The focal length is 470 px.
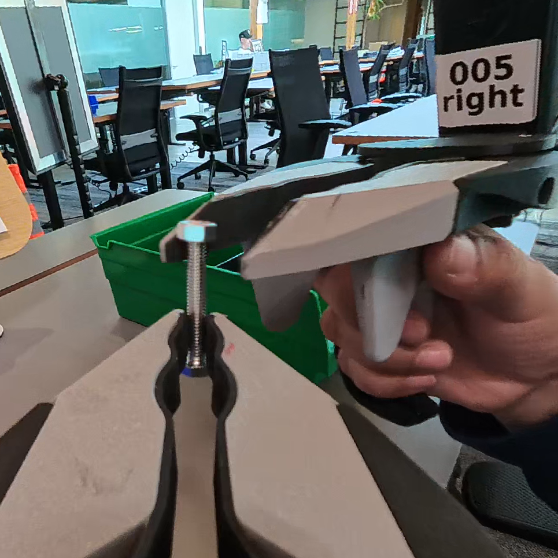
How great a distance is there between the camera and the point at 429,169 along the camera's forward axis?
0.545ft

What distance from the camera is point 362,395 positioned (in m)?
0.231

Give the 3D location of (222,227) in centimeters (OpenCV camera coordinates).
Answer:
(-1.9, -1.4, 14.6)

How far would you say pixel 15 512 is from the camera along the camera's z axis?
6.1 cm

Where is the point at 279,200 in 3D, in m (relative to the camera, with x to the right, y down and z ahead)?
(-0.002, -0.024, 0.163)

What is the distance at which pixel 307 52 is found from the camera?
2.689 meters

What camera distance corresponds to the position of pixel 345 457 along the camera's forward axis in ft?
0.270

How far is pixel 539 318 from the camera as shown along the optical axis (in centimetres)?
21.0

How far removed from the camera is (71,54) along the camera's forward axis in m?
1.063

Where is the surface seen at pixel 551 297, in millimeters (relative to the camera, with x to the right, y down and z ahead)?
(105, 11, 210)

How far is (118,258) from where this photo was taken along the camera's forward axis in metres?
0.490

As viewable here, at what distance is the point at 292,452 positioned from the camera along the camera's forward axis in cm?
8.1
